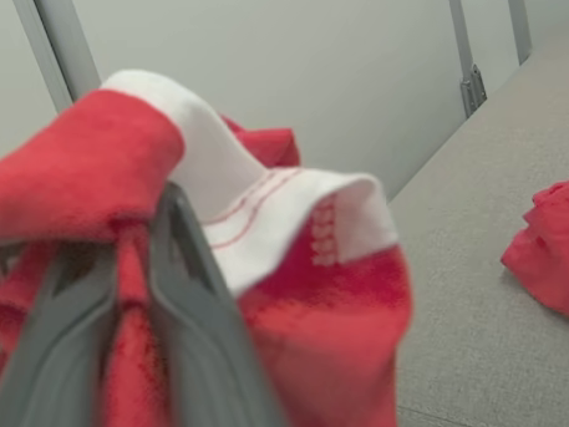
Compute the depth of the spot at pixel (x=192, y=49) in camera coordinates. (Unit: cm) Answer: 84.6 cm
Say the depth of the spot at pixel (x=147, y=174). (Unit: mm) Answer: 87 mm
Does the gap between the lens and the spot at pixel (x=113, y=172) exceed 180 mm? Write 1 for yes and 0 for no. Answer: 0
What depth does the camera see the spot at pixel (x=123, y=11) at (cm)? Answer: 74.2 cm
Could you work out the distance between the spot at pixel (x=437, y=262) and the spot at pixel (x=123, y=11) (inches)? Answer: 18.6 in
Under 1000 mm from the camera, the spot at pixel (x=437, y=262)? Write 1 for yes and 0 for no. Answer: 1
